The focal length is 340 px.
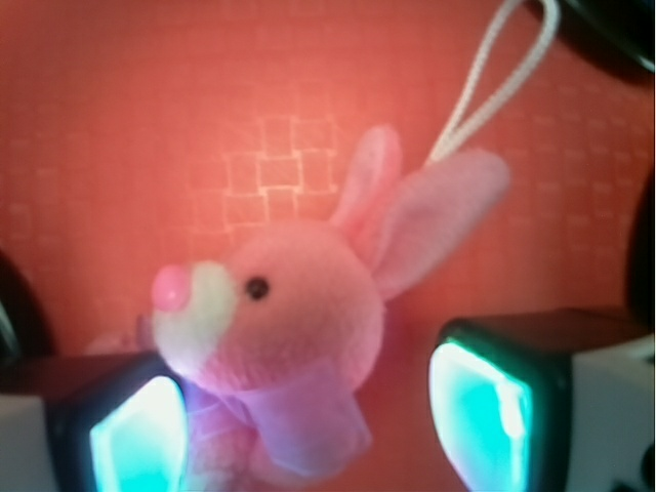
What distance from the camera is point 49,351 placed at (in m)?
0.09

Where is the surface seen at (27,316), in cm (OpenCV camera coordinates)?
(-7.8, 1.8, 8.6)

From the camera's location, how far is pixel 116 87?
87 millimetres

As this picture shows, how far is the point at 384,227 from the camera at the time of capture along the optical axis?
8.8cm

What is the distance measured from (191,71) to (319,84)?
1.35 inches

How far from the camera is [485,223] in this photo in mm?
90

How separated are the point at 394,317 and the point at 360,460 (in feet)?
0.14

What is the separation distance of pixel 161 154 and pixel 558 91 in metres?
0.11

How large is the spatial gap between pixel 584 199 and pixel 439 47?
2.35 inches

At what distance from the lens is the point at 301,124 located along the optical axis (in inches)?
3.49

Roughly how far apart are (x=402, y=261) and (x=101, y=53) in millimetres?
99

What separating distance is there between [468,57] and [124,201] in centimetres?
10.1

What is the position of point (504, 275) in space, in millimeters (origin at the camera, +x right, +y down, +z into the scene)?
(53, 7, 91)

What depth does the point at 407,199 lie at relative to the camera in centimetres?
8.8

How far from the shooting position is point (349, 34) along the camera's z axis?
89 millimetres

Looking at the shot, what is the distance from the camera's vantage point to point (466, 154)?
0.09 meters

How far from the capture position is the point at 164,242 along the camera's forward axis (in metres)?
0.09

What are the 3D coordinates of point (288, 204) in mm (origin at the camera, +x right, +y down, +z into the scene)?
(-6, -12, 89)
